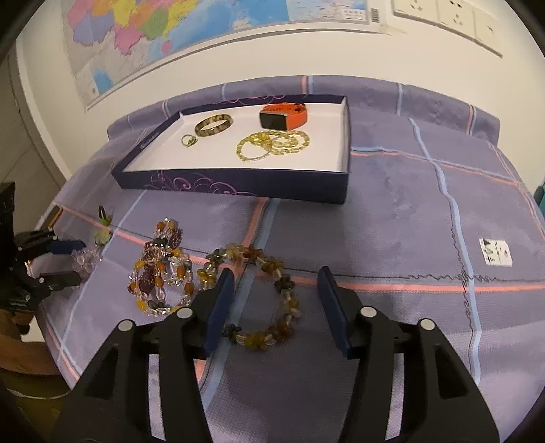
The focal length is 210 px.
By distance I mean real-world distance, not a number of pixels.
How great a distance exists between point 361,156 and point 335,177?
8.2cm

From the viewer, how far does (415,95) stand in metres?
0.26

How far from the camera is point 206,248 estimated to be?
0.509 feet

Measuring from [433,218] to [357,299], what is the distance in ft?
0.36

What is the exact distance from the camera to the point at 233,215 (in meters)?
0.17

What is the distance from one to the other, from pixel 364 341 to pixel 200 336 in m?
0.06

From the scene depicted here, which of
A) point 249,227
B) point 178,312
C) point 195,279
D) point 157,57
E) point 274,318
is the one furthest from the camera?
point 157,57

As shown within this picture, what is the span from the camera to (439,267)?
0.360 ft

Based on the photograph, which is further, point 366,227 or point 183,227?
point 183,227

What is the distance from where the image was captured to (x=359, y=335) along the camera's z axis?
0.07 metres

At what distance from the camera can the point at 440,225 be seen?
130mm

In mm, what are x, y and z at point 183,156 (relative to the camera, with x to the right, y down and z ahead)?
(-124, -86, 258)

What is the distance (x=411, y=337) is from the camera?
0.204 feet

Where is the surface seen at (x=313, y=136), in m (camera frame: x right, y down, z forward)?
(0.047, -0.099, 0.234)

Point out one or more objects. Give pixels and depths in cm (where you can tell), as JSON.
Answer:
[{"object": "tray", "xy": [238, 191], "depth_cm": 18.3}, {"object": "amber bracelet", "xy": [259, 296]}, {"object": "worktop", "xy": [409, 218], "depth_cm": 14.0}]

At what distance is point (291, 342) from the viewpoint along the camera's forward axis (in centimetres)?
10.3

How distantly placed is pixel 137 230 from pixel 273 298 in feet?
0.52

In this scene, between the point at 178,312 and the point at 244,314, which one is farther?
the point at 244,314
